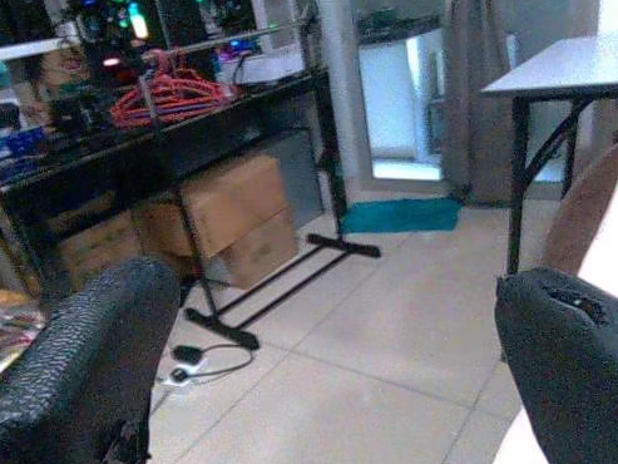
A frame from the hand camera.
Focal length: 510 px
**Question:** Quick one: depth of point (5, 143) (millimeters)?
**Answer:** 1475 millimeters

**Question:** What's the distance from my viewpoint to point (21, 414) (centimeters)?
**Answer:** 5.6 centimeters

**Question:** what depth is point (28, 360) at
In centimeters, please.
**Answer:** 6.3 centimeters

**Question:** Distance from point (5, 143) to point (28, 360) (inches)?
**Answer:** 65.7 inches

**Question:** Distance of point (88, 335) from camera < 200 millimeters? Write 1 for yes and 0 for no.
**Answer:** 1

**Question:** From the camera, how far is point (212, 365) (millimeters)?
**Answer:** 1500 millimeters

